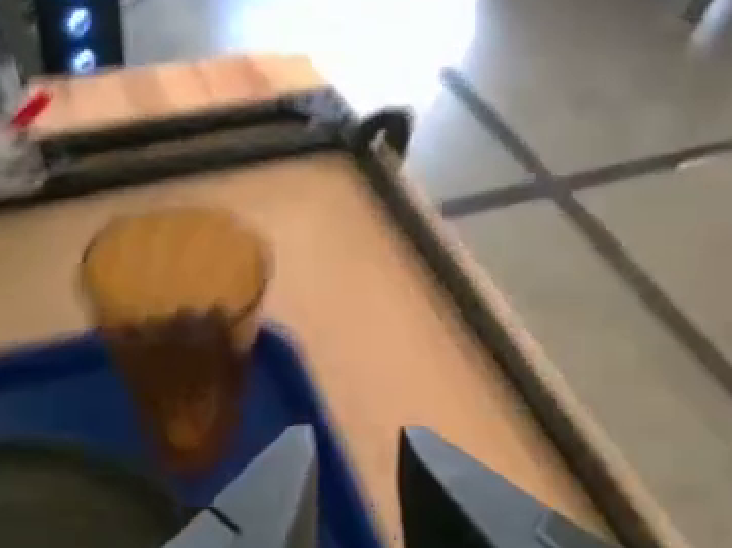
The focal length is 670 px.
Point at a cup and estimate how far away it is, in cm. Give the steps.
Pixel: (176, 335)
Edge pixels: (102, 339), (251, 339)
Span in pixels = 251 - 102 = 149 px
Real span: about 7.9 cm
Distance = focal length * real span / span in pixels = 670 * 7.9 / 149 = 35.5 cm
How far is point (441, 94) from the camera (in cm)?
260.5
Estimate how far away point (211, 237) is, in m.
0.371
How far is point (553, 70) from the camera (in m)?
2.780
